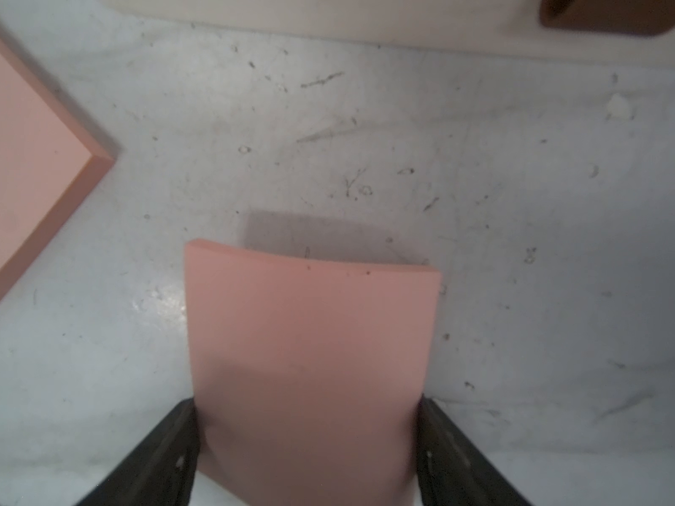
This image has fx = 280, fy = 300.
(1) From the camera, how far is point (178,183) (cm)? Reply in plain English.
Solution: 8.5 cm or so.
(2) How far away from the viewer does point (224,130) sit (cm)? Reply in plain English.
Solution: The camera is 8.4 cm from point (224,130).
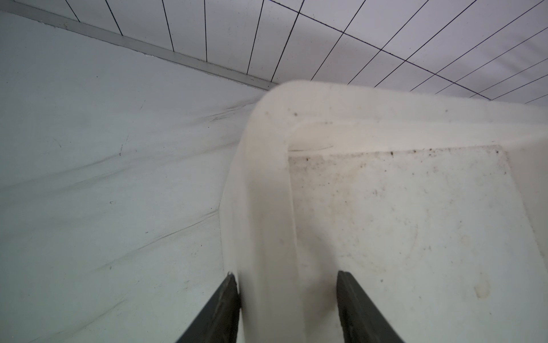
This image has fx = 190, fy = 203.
(3) From the camera, how far is point (217,111) (cm)? Reply in plain English.
Solution: 33.9 cm or so.
(4) How far away from the viewer does point (326,318) sit (cm)? Reply in plain English.
Solution: The camera is 9.1 cm from point (326,318).
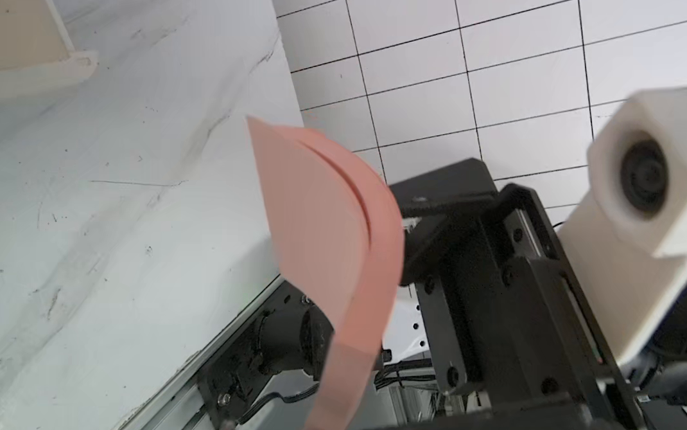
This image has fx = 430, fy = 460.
(5) From the camera, how far is point (156,396) (cm)? Reply in plain English.
Solution: 39.9 cm or so.
(6) How far away from the viewer does point (42,315) sit (cm)? Reply in plain English.
Solution: The camera is 32.6 cm from point (42,315).
